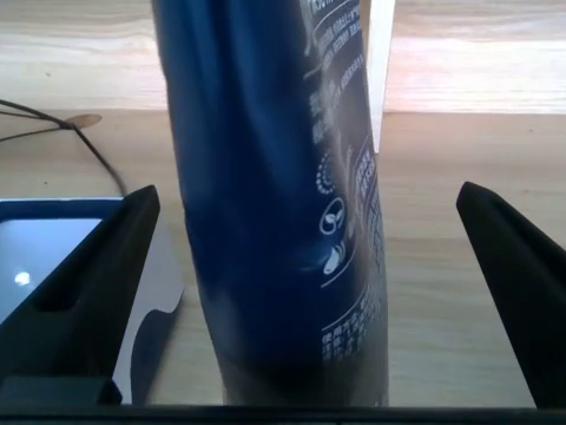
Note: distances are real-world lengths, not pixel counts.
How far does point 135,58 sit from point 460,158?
0.351 metres

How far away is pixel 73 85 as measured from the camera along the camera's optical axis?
1.476 ft

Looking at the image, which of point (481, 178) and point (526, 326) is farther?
point (481, 178)

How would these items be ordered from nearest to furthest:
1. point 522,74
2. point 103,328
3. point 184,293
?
point 103,328, point 184,293, point 522,74

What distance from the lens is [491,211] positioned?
0.349 ft

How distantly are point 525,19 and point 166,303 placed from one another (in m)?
0.396

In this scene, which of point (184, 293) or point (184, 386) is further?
point (184, 293)

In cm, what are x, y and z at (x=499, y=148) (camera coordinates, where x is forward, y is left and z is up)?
(36.4, -20.4, 6.1)

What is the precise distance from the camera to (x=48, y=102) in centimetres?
46.7

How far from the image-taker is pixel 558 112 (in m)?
0.400

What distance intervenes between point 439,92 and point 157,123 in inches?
12.54

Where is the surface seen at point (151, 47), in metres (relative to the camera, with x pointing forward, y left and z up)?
(0.412, 0.141, 0.176)

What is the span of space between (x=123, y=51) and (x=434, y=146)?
0.340 meters

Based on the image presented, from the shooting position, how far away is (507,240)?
0.318 feet

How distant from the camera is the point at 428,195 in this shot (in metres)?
0.311

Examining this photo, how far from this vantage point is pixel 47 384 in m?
0.060

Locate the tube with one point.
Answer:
(284,213)

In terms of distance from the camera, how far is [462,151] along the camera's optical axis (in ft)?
1.186
